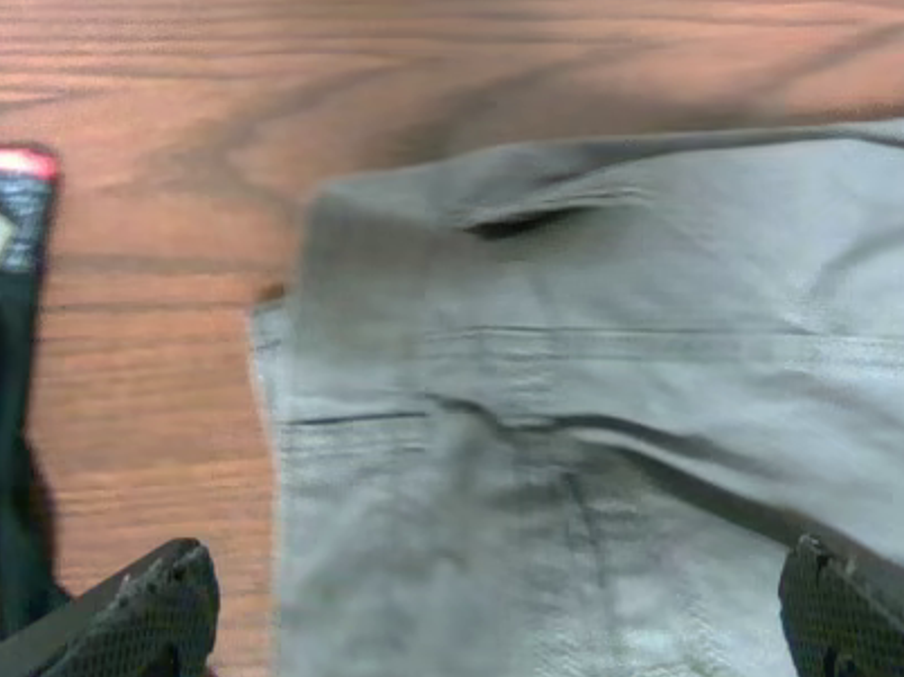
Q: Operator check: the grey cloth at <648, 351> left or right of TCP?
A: Right, I think.
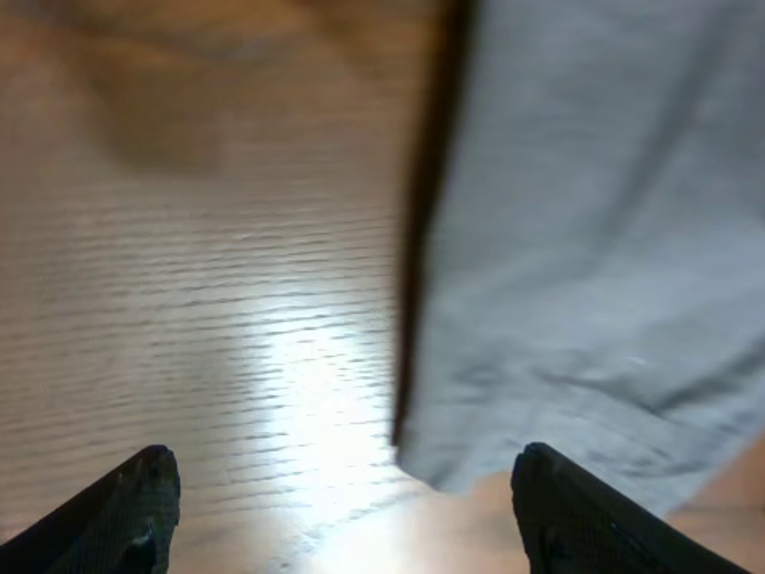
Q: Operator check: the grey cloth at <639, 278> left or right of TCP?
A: Right, I think.
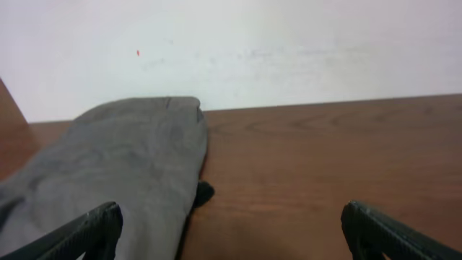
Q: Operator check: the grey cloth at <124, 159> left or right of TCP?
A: Left, I think.
